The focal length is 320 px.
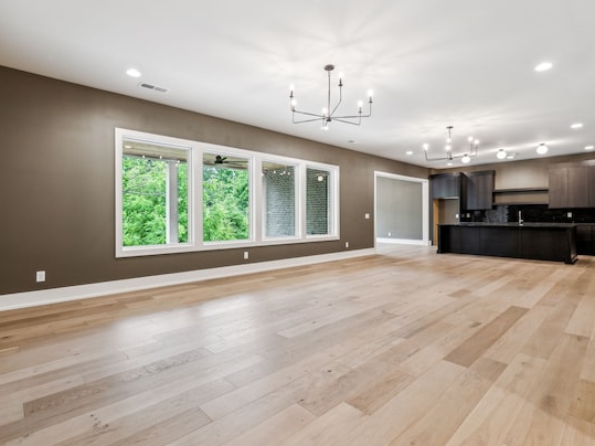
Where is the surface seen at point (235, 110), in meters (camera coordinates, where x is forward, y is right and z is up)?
(5.24, -1.03, 1.86)

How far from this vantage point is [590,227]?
8.18m

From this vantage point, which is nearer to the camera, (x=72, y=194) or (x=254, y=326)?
(x=254, y=326)

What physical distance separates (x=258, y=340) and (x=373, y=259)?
5.35 metres

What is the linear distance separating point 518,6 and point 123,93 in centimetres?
471

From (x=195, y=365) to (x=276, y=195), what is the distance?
4.80 metres

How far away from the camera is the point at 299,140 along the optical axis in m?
7.01

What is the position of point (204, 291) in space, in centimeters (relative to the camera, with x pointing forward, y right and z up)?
(445, -130, -96)

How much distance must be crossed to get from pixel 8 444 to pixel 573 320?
4.48 metres

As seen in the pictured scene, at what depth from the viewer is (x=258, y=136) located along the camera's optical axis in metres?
6.21

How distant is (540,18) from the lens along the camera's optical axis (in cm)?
278

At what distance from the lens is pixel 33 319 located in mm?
3326

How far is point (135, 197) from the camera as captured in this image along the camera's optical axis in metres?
4.80

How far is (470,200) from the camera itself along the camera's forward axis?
34.1 ft

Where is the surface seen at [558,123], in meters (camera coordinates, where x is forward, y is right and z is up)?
(5.93, 4.83, 1.86)

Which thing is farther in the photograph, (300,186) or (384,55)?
(300,186)

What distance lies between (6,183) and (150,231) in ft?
5.89

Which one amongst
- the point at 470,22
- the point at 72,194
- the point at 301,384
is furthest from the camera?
the point at 72,194

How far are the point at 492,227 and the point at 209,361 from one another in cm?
796

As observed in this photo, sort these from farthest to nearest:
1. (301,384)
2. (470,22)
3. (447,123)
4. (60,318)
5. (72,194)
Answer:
(447,123)
(72,194)
(60,318)
(470,22)
(301,384)

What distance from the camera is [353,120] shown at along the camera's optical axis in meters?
5.78

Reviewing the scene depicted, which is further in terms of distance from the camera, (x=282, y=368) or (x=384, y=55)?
(x=384, y=55)

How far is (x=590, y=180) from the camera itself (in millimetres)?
8350
